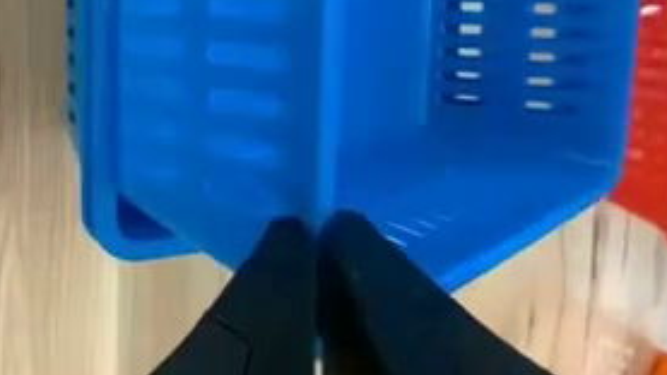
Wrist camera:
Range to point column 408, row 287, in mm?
85 millimetres or so.
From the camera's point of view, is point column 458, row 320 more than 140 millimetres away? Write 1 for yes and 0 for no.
0
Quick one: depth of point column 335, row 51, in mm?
The camera is 102 millimetres from point column 335, row 51.
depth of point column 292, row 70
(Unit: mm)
I'd say 106 millimetres.
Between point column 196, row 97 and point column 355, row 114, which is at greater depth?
Point column 355, row 114, by depth.
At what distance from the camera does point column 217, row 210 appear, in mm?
The depth is 122 millimetres.
